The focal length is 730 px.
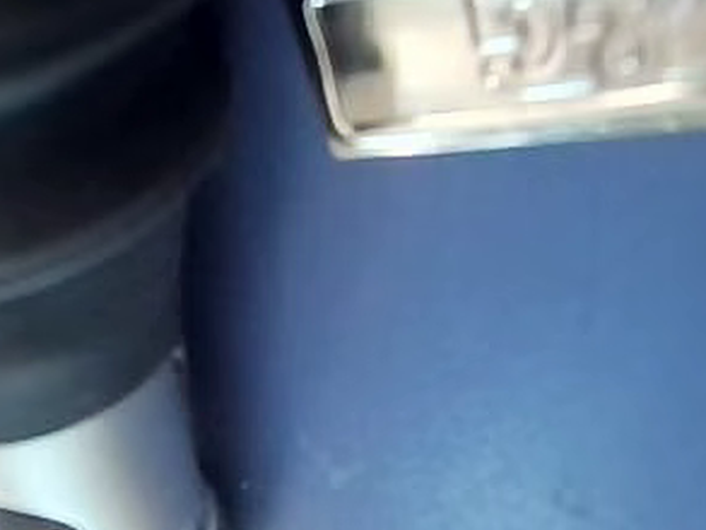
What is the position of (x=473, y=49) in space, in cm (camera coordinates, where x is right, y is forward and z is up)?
(1.1, 7.0, 2.0)

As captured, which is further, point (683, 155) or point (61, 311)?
point (61, 311)

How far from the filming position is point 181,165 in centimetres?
8.0

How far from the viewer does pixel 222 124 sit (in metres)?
0.080

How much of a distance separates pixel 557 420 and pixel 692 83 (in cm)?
3.9

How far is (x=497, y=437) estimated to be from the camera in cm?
9.2

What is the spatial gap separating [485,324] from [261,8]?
0.045 metres

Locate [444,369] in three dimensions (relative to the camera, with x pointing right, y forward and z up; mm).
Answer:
(12, 98, -14)

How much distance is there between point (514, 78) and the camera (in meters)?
0.071

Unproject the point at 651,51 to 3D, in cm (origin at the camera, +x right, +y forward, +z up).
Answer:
(2.6, 6.8, 1.9)

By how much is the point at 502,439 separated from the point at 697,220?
0.036 m

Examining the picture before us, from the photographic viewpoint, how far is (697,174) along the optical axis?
0.223 feet

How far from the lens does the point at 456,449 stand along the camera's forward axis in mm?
98

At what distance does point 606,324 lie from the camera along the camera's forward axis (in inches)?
3.07

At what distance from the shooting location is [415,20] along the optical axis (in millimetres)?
70

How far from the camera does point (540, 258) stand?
0.268 ft

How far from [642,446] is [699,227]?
1.02 inches
